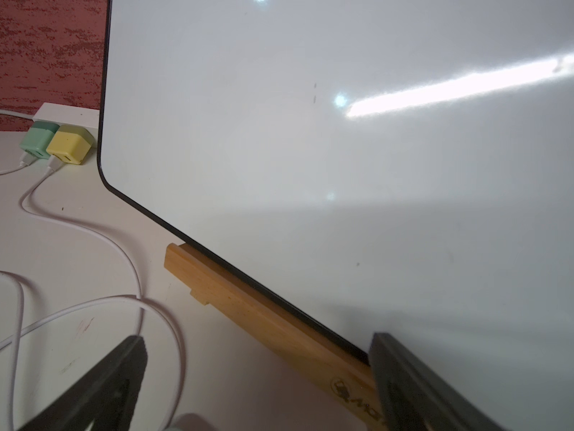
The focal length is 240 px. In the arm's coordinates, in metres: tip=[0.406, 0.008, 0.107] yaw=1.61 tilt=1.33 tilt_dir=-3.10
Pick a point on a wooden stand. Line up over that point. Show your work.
Wooden stand: pixel (317, 358)
Where the gripper would land: (257, 416)
Gap right in the image ≈ 0.031 m
Gap up in the image ≈ 0.011 m
Image right, in the arm's axes = (cos(yaw), sin(yaw)) = (cos(1.61), sin(1.61)) = (-0.039, 0.999)
Image up, in the arm's axes = (-sin(yaw), cos(yaw)) = (-0.999, -0.039)
Move = gap right * image right + gap up * image up = 0.031 * (-0.039, 0.999) + 0.011 * (-0.999, -0.039) = (-0.012, 0.031) m
New position = tip + move = (0.406, 0.008) + (-0.012, 0.031) = (0.394, 0.039) m
Distance to move = sqrt((-0.012)^2 + 0.031^2) = 0.033 m
Lined up before moving (within 0.02 m)? 0.033 >= 0.02, so no
